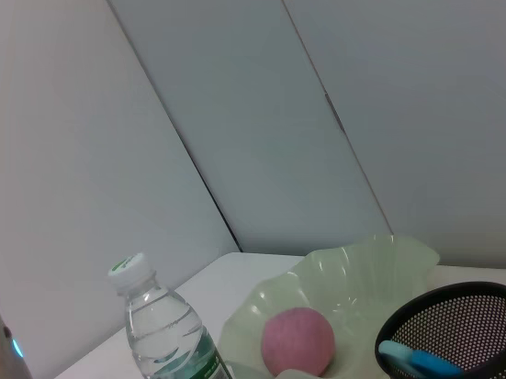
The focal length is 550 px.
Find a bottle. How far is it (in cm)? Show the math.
Pixel: (170, 341)
Edge pixels: (129, 343), (194, 310)
Size in pixels = √((194 - 129)² + (343 - 310)²) = 73 px
Real size ≈ 5.5 cm
Depth = focal length · real size / size in pixels = 550 · 5.5 / 73 = 41.4 cm
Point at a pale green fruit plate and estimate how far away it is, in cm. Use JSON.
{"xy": [357, 283], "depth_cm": 58.1}
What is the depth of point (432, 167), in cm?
54.3
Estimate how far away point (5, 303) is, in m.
0.772
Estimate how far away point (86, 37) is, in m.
0.870
